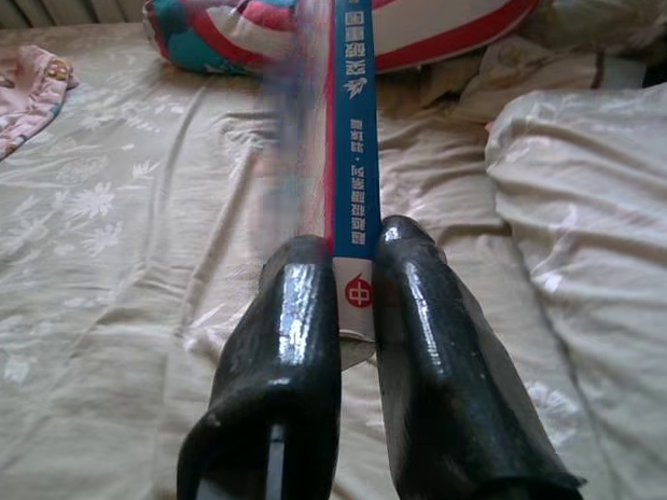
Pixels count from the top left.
I want to know how far the surface at (659, 37) is from the camera. Roughly is fine. Tell me briefly. The estimated depth of the surface at (659, 37) from the camera is 29 in.
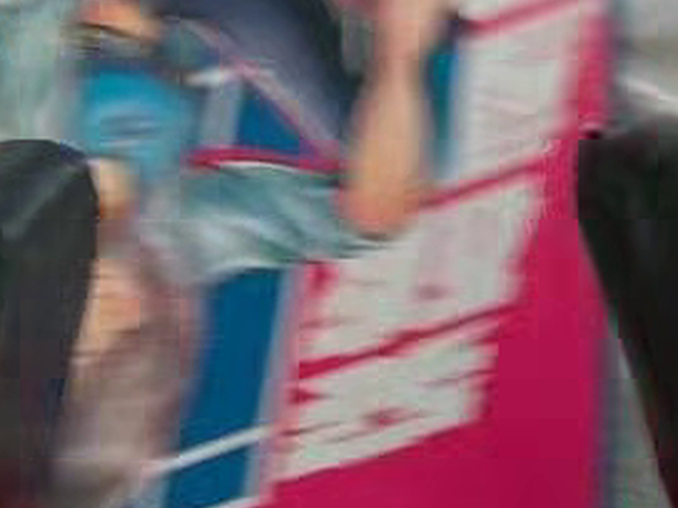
I want to know how far the surface at (125, 432) is from the camera. Roughly is fine. Tell me briefly. The estimated depth of the surface at (125, 432) from the camera is 7 in.
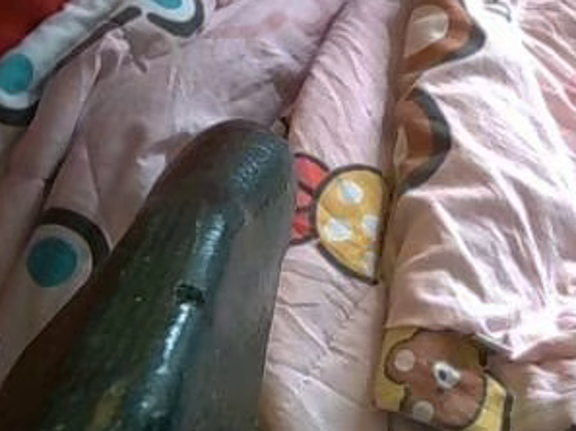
I want to know how far the surface at (447, 129) is from the camera. Roughly is fine. Tell me briefly. The estimated depth of the surface at (447, 129) from the camera is 17 in.
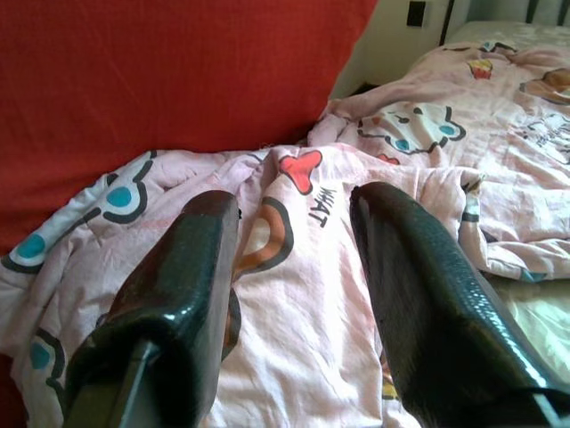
I want to know how far the surface at (137, 95) is from the camera. Roughly is fine. Tell me briefly. The estimated depth of the surface at (137, 95) from the camera is 15 in.
